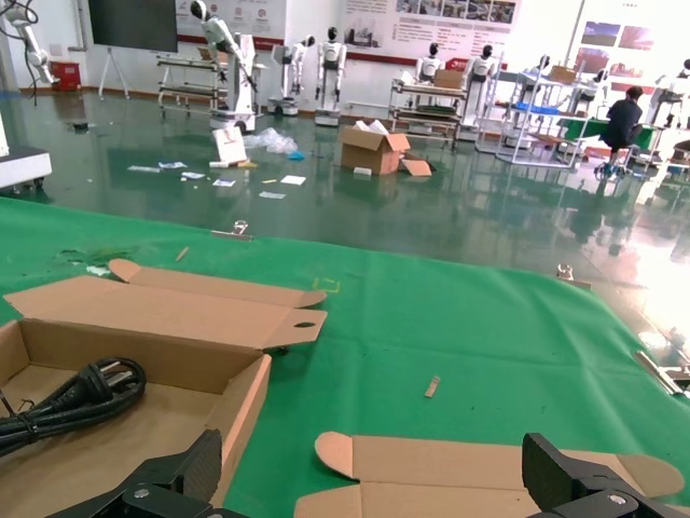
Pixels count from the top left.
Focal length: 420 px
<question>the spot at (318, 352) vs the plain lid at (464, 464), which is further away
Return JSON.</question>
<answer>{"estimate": "spot at (318, 352)"}</answer>
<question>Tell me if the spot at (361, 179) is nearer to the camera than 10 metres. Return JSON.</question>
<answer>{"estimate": true}</answer>
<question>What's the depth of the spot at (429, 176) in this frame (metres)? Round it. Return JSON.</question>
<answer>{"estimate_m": 4.20}</answer>
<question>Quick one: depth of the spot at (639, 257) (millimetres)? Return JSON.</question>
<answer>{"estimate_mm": 2990}</answer>
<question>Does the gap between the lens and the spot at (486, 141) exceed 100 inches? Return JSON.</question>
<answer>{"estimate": true}</answer>
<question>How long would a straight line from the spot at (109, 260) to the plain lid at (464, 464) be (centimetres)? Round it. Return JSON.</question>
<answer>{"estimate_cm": 55}</answer>
